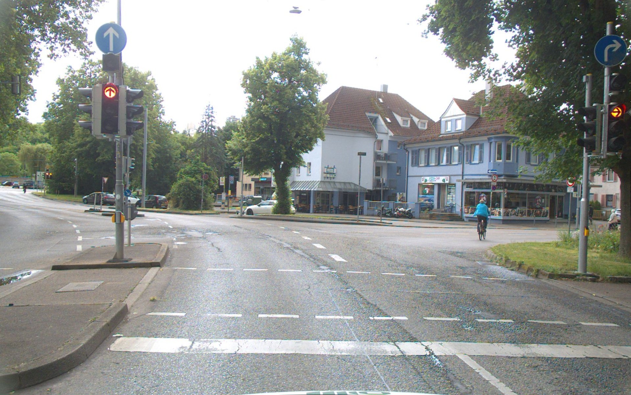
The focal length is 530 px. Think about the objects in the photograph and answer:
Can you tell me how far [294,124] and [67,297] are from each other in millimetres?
30645

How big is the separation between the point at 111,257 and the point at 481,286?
7607mm

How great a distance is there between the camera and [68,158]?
7980 cm

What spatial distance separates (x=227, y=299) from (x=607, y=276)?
8035mm

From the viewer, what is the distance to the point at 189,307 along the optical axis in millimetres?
7028

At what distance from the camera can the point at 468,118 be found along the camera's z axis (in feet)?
160

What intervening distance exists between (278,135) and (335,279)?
2825 centimetres

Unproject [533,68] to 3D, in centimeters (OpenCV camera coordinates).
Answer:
(678, -382, 1691)

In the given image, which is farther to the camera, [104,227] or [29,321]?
[104,227]

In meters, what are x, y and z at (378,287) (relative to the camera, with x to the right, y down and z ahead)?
(0.98, 1.50, 8.95)

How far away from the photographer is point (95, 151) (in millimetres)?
69849

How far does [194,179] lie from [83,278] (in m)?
34.8

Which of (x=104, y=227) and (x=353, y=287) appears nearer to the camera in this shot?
(x=353, y=287)

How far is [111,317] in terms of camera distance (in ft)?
19.1

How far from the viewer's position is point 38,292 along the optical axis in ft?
26.2

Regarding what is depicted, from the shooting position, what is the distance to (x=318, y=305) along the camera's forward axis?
291 inches

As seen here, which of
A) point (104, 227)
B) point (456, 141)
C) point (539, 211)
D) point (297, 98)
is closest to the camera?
point (104, 227)

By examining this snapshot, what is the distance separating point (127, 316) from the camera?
6.18m

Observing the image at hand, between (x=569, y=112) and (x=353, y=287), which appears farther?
(x=569, y=112)

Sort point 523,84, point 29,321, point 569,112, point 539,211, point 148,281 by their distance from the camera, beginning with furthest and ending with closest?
point 539,211 > point 523,84 > point 569,112 > point 148,281 > point 29,321

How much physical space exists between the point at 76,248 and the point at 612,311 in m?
12.6

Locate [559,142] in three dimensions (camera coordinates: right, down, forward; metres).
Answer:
(7.89, -1.63, 17.50)

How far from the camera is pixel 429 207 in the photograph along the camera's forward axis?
5181 cm
